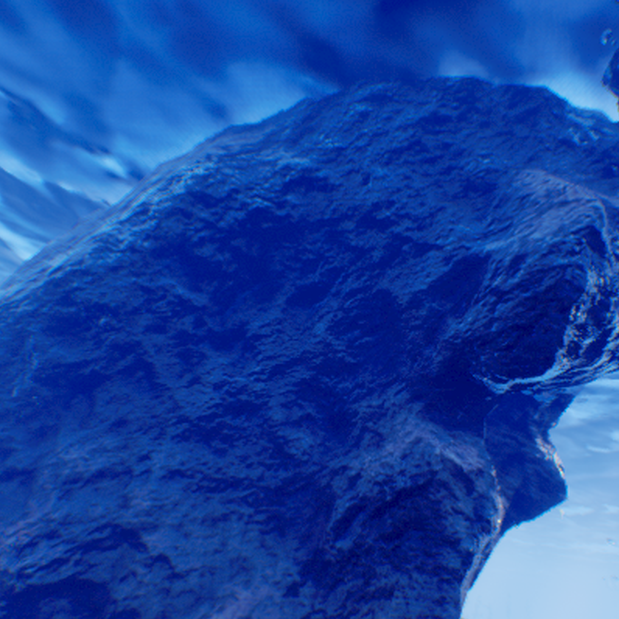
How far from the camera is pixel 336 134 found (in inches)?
306

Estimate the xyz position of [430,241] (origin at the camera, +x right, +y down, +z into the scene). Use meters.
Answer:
(1.66, -0.90, 6.73)

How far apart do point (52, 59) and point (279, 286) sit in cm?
555

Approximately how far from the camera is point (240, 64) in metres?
8.41

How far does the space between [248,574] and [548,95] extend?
764 centimetres

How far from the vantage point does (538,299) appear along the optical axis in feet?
16.3

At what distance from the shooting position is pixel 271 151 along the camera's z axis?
7.98 m

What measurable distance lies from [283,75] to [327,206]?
2411 mm

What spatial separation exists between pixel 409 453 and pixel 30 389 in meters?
5.35

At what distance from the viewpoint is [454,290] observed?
6.19m

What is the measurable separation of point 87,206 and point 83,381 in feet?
21.3

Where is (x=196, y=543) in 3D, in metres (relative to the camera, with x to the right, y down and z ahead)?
(-1.28, 2.73, 5.72)

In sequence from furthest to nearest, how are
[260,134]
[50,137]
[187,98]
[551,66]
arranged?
[50,137] > [187,98] > [260,134] > [551,66]

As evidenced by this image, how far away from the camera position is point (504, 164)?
22.9 feet

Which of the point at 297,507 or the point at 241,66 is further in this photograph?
the point at 241,66

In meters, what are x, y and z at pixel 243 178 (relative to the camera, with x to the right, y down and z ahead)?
(-0.89, -1.86, 7.69)

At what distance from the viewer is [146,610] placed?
209 inches

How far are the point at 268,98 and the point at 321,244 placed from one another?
9.67 feet

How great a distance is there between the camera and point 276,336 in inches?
280

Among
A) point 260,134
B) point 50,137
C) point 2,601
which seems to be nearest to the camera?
point 2,601

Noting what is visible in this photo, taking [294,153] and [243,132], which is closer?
[294,153]

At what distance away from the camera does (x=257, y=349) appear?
23.4 ft

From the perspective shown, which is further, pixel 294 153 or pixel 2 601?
pixel 294 153
